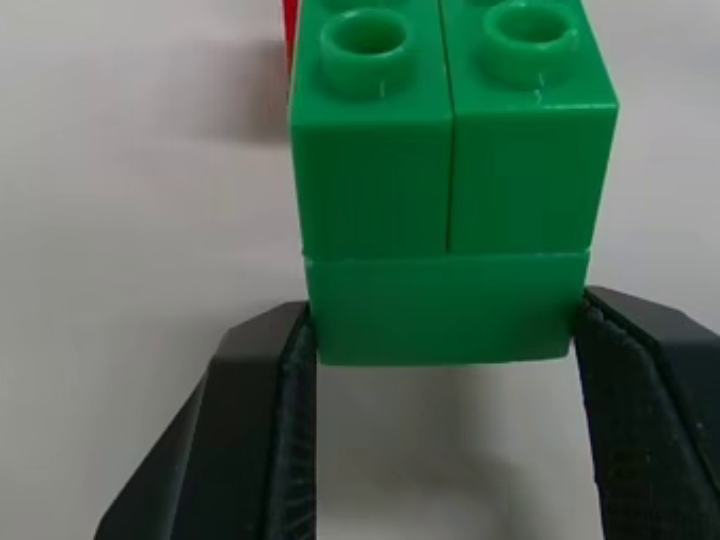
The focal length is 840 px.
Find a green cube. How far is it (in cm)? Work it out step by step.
Position in the image: (534, 96)
Edges: (453, 94), (613, 88)
Size in the image = √((613 - 453)² + (94 - 88)²) = 160 px
True size ≈ 1.6 cm
Distance from the camera = focal length × true size / size in the image = 840 × 1.6 / 160 = 8.4 cm
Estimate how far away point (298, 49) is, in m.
0.094
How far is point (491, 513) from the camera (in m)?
0.104
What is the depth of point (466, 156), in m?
0.089
